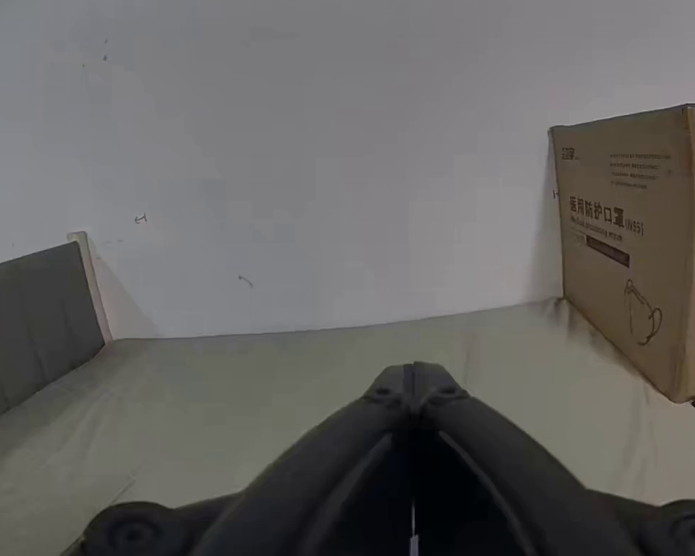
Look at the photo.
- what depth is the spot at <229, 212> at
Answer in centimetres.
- roughly 116.3cm
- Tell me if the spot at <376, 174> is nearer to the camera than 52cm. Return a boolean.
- false
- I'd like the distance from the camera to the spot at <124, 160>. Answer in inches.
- roughly 45.9in
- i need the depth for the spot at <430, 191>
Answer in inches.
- roughly 42.1in
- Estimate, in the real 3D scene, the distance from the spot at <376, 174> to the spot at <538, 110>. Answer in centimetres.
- roughly 49.1cm
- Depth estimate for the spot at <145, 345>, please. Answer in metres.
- roughly 1.246m
